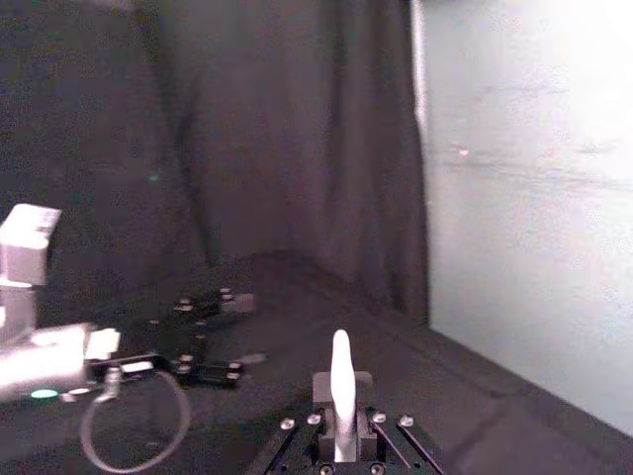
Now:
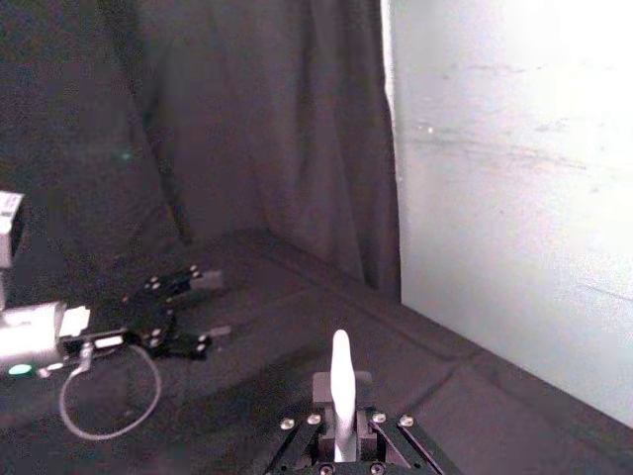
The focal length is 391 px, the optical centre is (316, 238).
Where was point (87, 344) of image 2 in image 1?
[114, 369]
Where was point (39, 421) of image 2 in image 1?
[59, 450]
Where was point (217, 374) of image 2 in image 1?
[245, 404]
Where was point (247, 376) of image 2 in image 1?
[277, 407]
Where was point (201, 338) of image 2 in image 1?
[233, 366]
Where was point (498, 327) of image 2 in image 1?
[539, 359]
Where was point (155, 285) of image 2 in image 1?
[186, 308]
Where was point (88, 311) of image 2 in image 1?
[117, 333]
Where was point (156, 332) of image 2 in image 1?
[186, 357]
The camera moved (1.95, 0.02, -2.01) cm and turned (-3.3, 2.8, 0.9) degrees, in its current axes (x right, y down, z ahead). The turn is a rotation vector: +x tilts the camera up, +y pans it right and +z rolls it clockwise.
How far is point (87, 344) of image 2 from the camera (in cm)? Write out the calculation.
Same point in image 1: (114, 369)
Lens distortion: small
Corrected for the turn = (114, 369) rotated by (3.3, -2.8, -0.9) degrees = (95, 351)
Shift in x = 95 - 87 = 8 px, too small to triangulate
Depth ≈ 35.8 cm
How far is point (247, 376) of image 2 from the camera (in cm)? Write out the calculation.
Same point in image 1: (277, 407)
Lens distortion: small
Corrected for the turn = (277, 407) rotated by (3.3, -2.8, -0.9) degrees = (261, 383)
Shift in x = 261 - 247 = 14 px
Pixels from centre = 261 - 316 = -55 px
Depth = (focal length × move right - pixels from centre × move ahead) / shift = (391 × 1.95 - (-55) × (-2.01)) / 14 = (762.45 - 110.55) / 14 = 651.9 / 14 = 46.6 cm
